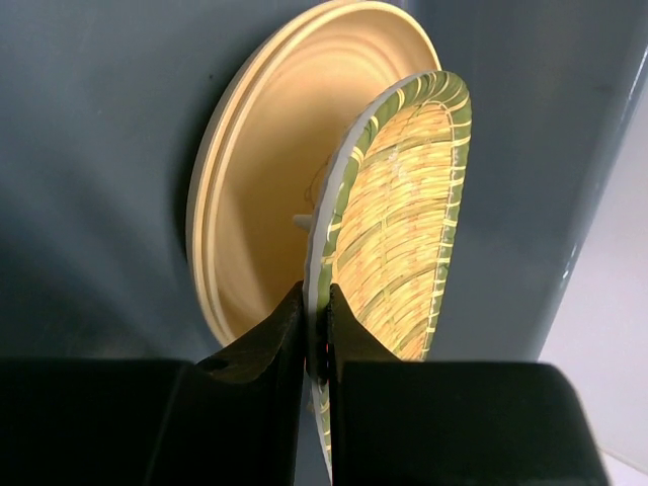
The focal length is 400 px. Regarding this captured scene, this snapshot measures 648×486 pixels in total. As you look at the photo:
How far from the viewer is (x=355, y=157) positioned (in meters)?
0.127

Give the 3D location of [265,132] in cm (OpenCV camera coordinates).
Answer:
(-3.0, -4.9, 18.0)

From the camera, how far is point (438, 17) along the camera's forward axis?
0.249 metres

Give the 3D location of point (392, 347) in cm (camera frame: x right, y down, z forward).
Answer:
(3.7, 6.7, 24.8)

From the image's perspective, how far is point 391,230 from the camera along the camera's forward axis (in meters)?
0.218

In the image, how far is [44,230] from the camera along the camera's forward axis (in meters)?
0.128

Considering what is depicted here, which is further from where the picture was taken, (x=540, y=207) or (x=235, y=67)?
(x=540, y=207)

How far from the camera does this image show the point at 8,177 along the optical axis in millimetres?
116

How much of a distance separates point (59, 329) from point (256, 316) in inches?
3.48

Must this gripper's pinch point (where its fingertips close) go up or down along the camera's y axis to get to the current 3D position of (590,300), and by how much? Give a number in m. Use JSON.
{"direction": "down", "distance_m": 0.037}

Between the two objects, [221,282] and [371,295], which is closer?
[221,282]

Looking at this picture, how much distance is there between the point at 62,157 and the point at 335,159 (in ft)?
0.287

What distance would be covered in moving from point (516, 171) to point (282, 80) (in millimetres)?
205

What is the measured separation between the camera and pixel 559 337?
16.75 inches

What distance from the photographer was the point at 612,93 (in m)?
0.230

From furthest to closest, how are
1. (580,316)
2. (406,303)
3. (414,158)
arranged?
(580,316), (406,303), (414,158)

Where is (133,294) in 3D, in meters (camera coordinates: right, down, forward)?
(-0.082, 0.022, 0.163)

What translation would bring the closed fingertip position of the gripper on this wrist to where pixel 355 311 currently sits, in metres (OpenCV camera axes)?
(0.018, 0.018, 0.059)

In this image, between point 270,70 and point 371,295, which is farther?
point 371,295

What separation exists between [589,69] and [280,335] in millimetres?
241

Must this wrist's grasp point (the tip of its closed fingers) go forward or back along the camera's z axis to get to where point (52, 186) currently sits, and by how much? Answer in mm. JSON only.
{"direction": "back", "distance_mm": 23}

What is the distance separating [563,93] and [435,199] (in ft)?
0.349

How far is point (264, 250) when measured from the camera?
0.679ft

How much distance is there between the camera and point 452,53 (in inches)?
10.30

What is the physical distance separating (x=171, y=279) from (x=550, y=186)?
26.7 centimetres

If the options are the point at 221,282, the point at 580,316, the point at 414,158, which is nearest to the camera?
the point at 221,282

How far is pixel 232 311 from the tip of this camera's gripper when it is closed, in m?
0.056
